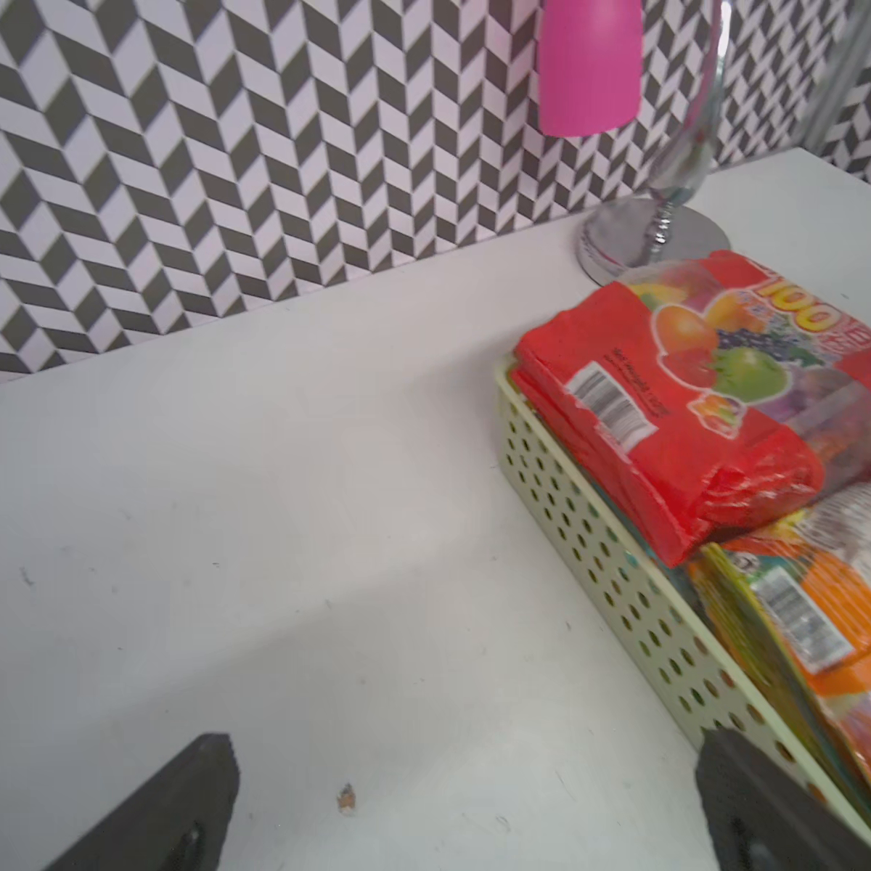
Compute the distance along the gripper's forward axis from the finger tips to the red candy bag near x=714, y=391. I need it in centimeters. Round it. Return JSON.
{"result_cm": 17}

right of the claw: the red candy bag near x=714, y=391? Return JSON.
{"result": true}

